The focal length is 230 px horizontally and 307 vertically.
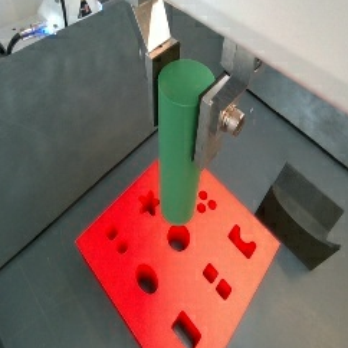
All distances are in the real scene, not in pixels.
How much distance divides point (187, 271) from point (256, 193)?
0.216m

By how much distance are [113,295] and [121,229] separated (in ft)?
0.247

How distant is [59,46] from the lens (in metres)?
0.385

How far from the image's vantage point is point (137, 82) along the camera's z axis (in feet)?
1.567

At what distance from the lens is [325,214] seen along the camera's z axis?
432 mm

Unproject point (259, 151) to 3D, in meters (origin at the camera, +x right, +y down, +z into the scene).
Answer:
(0.195, -0.038, 0.517)

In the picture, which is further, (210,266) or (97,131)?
(97,131)

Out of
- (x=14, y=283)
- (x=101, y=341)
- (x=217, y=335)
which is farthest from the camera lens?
(x=14, y=283)

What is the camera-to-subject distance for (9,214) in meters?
0.348

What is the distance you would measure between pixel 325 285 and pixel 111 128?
444 mm

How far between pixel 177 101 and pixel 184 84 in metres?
0.012

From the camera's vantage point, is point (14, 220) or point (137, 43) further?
point (137, 43)

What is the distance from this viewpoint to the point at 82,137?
0.415 m

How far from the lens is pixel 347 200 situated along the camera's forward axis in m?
0.475

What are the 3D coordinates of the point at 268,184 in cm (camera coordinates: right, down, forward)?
(19.8, 1.7, 47.6)

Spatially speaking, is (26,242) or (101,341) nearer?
(101,341)

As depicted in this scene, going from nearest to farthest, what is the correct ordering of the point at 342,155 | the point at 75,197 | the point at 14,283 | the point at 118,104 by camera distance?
the point at 14,283 < the point at 75,197 < the point at 118,104 < the point at 342,155

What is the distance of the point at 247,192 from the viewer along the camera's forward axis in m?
0.465

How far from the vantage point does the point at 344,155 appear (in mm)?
509

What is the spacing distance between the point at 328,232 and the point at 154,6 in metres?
0.459

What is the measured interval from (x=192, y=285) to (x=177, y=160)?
21.8 centimetres

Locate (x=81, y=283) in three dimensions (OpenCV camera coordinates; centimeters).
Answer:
(-14.9, 13.3, 35.4)

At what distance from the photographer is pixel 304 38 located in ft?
0.201
